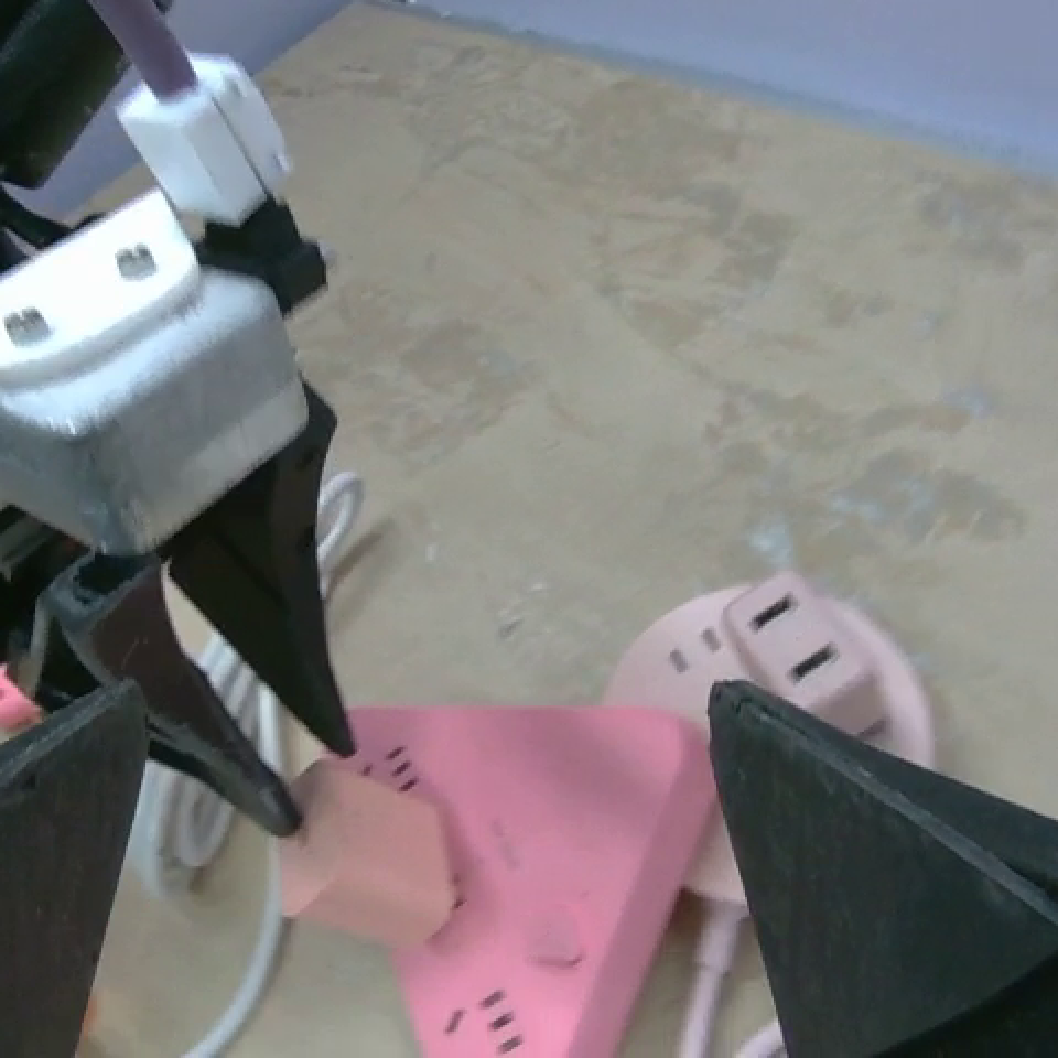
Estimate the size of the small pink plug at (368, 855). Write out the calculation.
Actual span: about 4.8 cm
Endpoints: (296, 834), (452, 879)
Span in pixels = sqrt((452 - 296)^2 + (879 - 834)^2) = 162 px
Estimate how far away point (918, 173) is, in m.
0.465
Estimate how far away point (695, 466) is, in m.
0.401
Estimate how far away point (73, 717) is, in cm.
12.3
